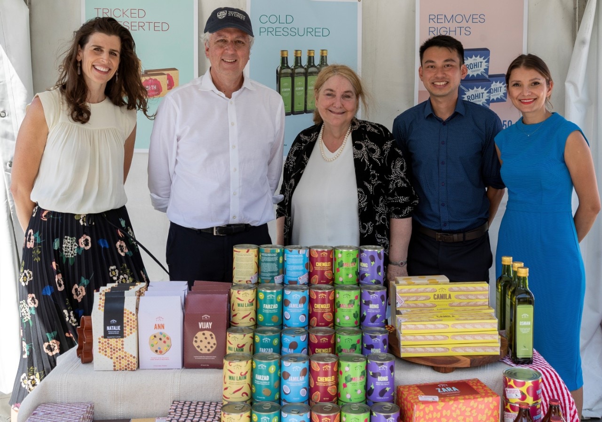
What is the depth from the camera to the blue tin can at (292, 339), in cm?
156.1
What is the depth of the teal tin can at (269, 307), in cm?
165.0
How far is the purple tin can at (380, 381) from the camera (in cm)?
144.9
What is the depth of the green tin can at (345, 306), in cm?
165.7
